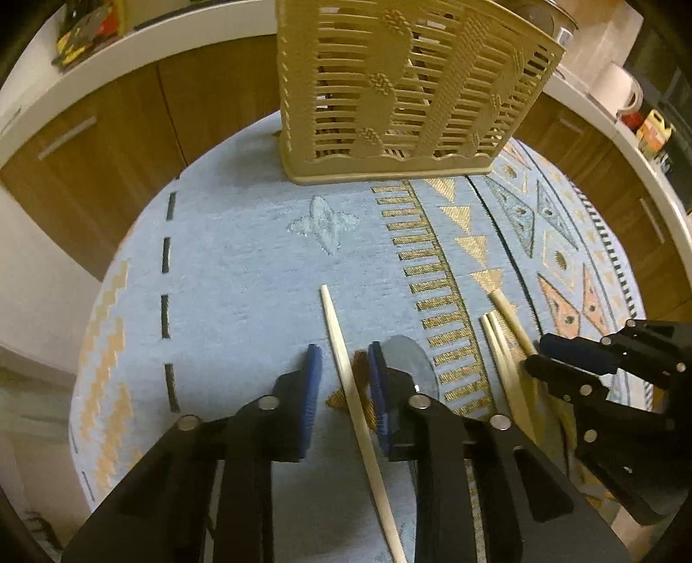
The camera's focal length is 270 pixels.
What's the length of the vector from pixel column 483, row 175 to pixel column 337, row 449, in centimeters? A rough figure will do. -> 24
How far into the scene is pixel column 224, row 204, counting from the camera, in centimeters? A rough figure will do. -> 16
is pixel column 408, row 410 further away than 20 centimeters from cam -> no
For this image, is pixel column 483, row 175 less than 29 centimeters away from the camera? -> yes
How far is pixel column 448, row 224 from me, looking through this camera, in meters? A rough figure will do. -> 0.17
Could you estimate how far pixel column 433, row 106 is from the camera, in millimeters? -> 126
